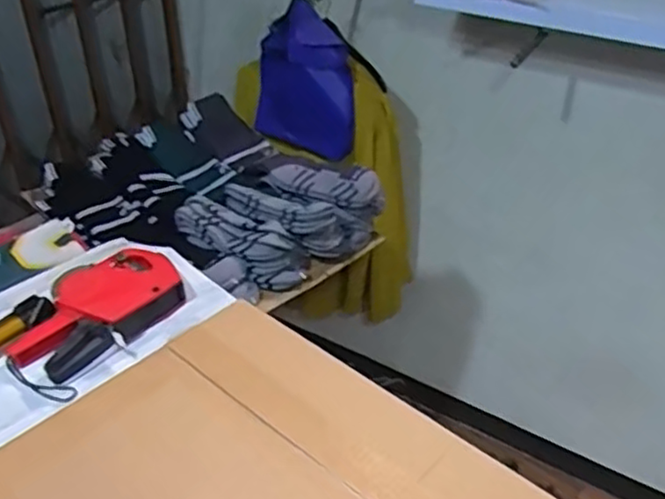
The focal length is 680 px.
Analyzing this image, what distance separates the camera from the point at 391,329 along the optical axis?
201.0cm

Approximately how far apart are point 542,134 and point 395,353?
30.33 inches

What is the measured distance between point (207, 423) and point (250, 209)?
53.1 cm

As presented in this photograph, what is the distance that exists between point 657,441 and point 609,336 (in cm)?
29.0

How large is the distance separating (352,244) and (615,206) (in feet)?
2.56

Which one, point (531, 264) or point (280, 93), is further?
point (531, 264)

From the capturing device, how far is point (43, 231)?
1.20 meters

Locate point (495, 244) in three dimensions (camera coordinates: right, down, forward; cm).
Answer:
(43.8, -1.3, 182.7)

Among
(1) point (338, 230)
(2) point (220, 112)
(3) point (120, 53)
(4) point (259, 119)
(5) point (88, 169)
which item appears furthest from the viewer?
(3) point (120, 53)

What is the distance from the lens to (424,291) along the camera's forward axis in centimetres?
194.9

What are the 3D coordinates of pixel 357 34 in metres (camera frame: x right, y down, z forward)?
(0.069, -0.581, 1.865)

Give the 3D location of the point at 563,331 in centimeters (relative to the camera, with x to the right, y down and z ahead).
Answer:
(62.6, 22.3, 183.5)

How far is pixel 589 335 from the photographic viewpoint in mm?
1796

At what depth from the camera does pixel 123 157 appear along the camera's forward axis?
1431mm

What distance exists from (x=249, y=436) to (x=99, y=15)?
1.87 m

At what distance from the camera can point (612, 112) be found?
153.7cm

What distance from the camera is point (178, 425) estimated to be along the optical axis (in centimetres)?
73.1

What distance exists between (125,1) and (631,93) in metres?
1.57

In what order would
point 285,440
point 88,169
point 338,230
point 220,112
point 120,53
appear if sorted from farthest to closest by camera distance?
point 120,53, point 220,112, point 88,169, point 338,230, point 285,440

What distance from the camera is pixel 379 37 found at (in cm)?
187.8

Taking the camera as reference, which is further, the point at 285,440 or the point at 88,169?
the point at 88,169

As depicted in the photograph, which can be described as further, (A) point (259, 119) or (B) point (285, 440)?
(A) point (259, 119)

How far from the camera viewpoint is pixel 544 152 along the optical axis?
5.467ft
